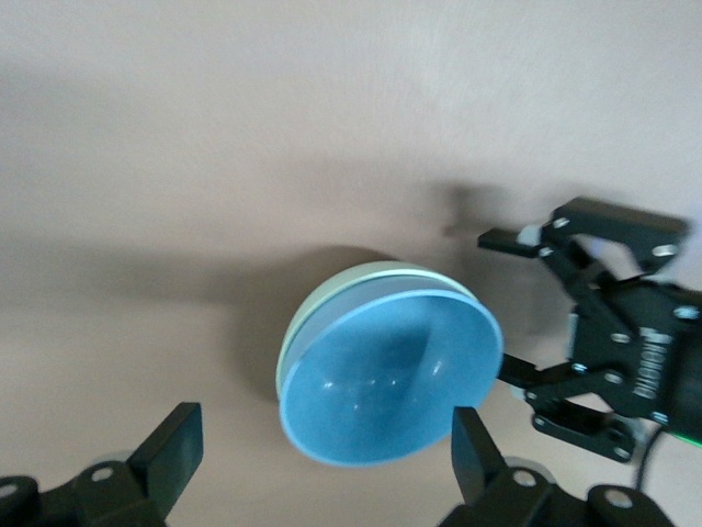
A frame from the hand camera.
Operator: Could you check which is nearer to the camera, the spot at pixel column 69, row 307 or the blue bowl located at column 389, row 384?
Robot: Looks like the spot at pixel column 69, row 307.
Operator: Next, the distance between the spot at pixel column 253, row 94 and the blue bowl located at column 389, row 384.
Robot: Roughly 20.9 centimeters in a straight line.
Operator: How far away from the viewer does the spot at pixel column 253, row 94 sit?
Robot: The spot at pixel column 253, row 94 sits about 22.9 centimeters away.
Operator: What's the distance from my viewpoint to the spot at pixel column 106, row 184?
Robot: The depth is 23.1 centimeters.
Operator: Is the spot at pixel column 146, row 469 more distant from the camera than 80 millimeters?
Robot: Yes.
